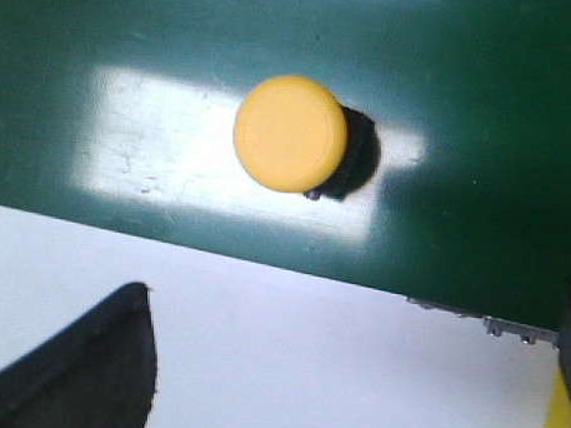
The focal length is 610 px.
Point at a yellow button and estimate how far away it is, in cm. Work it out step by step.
Pixel: (290, 129)
Endpoints: (290, 75), (290, 192)
Size in pixels = 192 − 75 = 117 px
Physical size ≈ 3.8 cm
Distance from the camera = focal length × physical size ÷ size in pixels = 610 × 3.8 ÷ 117 = 19.8 cm
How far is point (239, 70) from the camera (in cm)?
27.8
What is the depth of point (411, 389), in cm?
33.7
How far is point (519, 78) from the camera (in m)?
0.264
